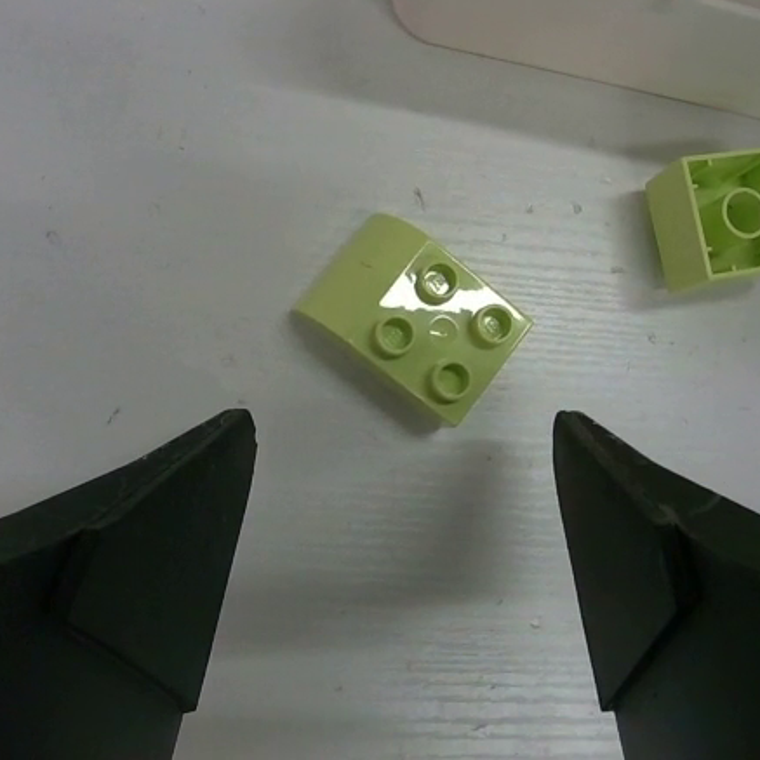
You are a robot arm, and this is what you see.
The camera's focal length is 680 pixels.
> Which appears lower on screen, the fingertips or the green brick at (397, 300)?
the fingertips
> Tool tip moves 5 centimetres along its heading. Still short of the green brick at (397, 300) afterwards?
no
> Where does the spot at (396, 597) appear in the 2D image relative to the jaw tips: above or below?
below
